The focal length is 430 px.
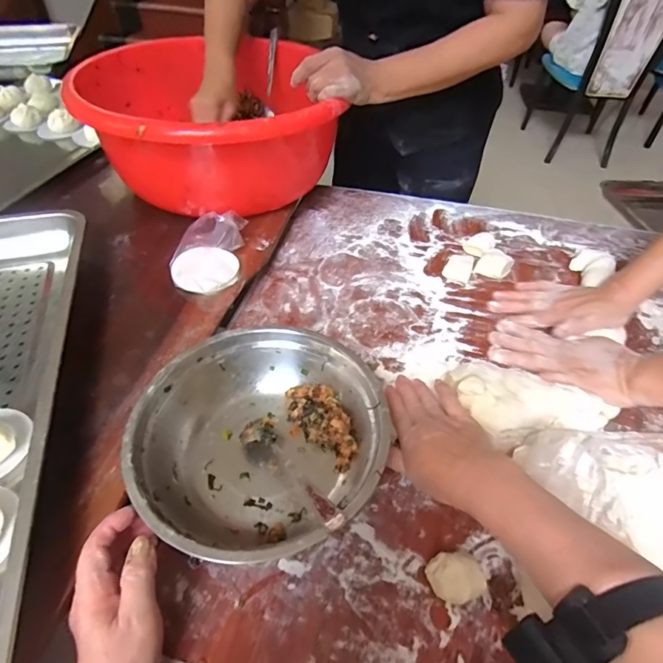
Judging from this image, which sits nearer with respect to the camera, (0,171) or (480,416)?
(480,416)

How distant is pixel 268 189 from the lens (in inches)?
26.50

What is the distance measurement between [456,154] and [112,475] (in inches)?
29.26

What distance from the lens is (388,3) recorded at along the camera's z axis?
0.621 m

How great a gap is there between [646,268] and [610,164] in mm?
2178

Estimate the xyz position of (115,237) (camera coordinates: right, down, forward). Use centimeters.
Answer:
(-31.2, -13.6, 62.6)

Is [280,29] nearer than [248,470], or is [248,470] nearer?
[248,470]

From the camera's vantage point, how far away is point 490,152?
235.0 centimetres

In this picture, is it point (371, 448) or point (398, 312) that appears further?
point (398, 312)

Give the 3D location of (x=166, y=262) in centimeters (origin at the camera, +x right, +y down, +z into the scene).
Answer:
(-22.8, -9.6, 60.2)

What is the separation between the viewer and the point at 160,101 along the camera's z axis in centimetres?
78.4

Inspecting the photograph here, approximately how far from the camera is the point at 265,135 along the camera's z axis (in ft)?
1.823

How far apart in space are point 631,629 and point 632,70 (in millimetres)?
2300

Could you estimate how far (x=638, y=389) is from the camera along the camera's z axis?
1.513 ft

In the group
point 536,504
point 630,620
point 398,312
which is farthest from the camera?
point 398,312

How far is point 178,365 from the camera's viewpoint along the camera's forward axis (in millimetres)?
459

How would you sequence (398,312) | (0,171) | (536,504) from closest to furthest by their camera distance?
1. (536,504)
2. (398,312)
3. (0,171)

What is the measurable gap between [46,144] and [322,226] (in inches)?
24.59

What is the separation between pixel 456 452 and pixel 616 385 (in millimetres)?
228

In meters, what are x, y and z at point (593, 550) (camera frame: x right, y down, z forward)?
(0.169, 0.141, 0.280)

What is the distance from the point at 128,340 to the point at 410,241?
0.446 metres

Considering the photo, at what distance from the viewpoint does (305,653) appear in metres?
0.342

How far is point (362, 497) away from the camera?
14.21 inches
